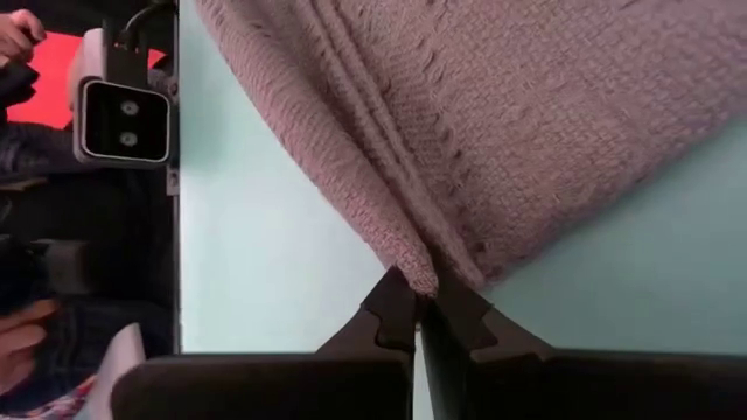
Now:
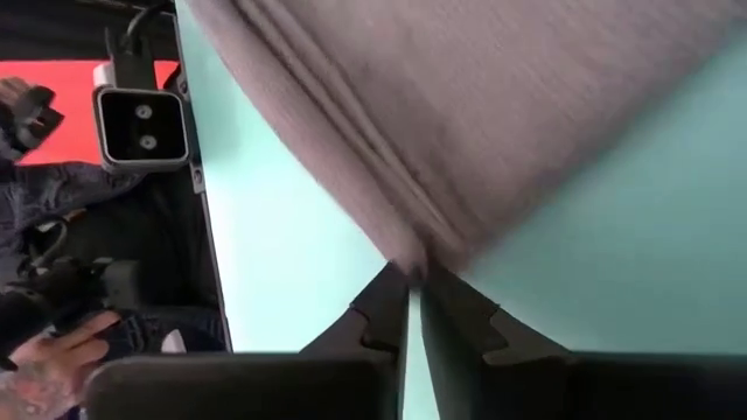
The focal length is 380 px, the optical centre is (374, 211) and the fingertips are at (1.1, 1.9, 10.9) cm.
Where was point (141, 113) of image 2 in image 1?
[127, 109]
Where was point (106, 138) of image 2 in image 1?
[86, 130]
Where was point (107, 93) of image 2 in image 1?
[94, 85]
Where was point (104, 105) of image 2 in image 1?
[89, 96]
